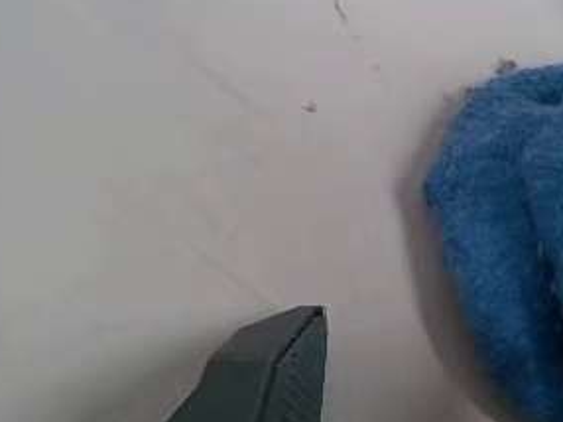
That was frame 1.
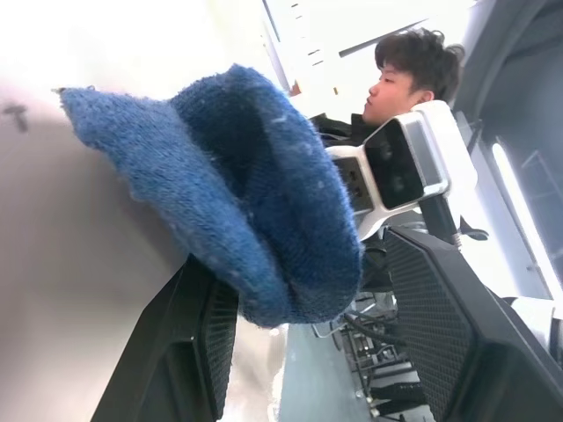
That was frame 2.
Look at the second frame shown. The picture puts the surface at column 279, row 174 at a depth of 7 centimetres.
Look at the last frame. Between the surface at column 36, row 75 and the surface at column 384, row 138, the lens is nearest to the surface at column 36, row 75.
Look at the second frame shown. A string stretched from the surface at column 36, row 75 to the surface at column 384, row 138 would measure 14 centimetres.
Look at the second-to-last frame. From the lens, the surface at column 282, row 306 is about 11 centimetres away.
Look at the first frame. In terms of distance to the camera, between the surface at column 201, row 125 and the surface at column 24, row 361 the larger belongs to the surface at column 201, row 125.
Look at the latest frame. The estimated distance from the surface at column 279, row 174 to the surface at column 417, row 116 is 11 centimetres.
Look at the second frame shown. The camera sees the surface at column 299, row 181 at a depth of 7 centimetres.
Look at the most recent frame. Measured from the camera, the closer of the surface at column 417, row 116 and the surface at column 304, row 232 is the surface at column 304, row 232.
